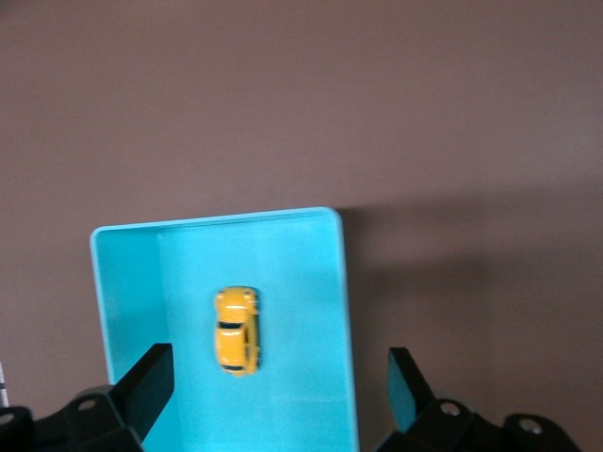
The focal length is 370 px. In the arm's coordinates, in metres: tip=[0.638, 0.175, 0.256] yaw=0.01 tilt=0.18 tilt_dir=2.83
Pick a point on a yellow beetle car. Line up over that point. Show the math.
Yellow beetle car: pixel (237, 334)
Where the gripper would land: (334, 275)
Error right in the image ~ -0.106 m
Error up in the image ~ -0.062 m
Image right, in the arm's axes = (cos(yaw), sin(yaw)) = (cos(0.01), sin(0.01)) = (1.000, 0.010)
Image up, in the arm's axes = (-sin(yaw), cos(yaw)) = (-0.010, 1.000)
Move = error right * image right + error up * image up = -0.106 * (1.000, 0.010) + (-0.062) * (-0.010, 1.000) = (-0.105, -0.063) m
Goal = tip + move = (0.638, 0.175) + (-0.105, -0.063) = (0.533, 0.112) m
Distance to move = sqrt((-0.105)**2 + (-0.063)**2) = 0.122 m
Lined up before moving (within 0.02 m)? 0.122 >= 0.02, so no
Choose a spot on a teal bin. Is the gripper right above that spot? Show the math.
Teal bin: pixel (160, 272)
Where the gripper would land: (334, 275)
Error right in the image ~ -0.218 m
Error up in the image ~ 0.003 m
Image right, in the arm's axes = (cos(yaw), sin(yaw)) = (cos(0.01), sin(0.01)) = (1.000, 0.010)
Image up, in the arm's axes = (-sin(yaw), cos(yaw)) = (-0.010, 1.000)
Move = error right * image right + error up * image up = -0.218 * (1.000, 0.010) + 0.003 * (-0.010, 1.000) = (-0.218, 0.001) m
Goal = tip + move = (0.638, 0.175) + (-0.218, 0.001) = (0.420, 0.176) m
Distance to move = sqrt((-0.218)**2 + 0.001**2) = 0.218 m
Lined up (within 0.02 m)? 0.218 >= 0.02, so no
